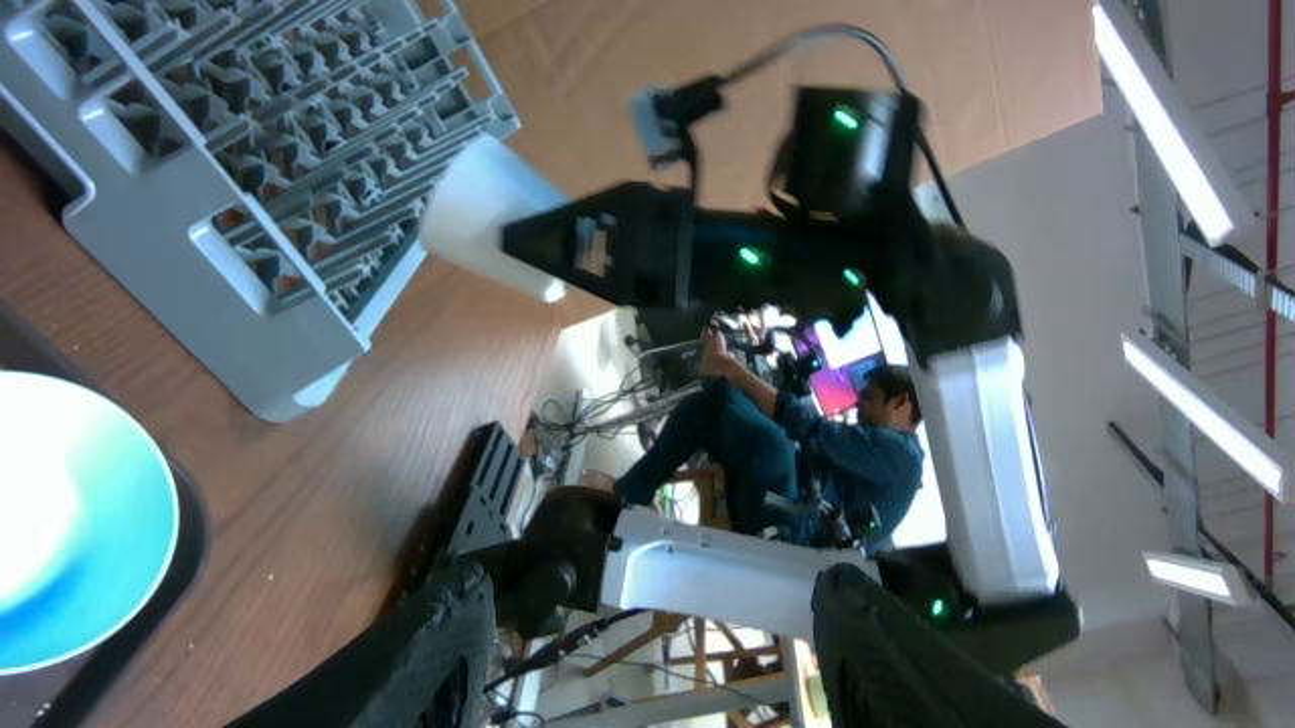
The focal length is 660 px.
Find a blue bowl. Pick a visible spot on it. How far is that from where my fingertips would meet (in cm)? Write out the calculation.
Where the fingertips would meet: at (646, 597), depth: about 9.5 cm
Blue bowl: at (88, 486), depth: about 30.9 cm
Forward = object depth - fingertip depth = 30.9 - 9.5 = 21.4 cm
Right of the fingertips: about -26.8 cm
Down from the fingertips: about 2.4 cm
Distance = sqrt(forward^2 + right^2 + down^2) = sqrt(21.4^2 + (-26.8)^2 + 2.4^2) = 34.4 cm
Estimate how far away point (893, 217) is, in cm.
34.5
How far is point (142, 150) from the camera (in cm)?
34.1
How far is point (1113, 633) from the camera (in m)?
4.34
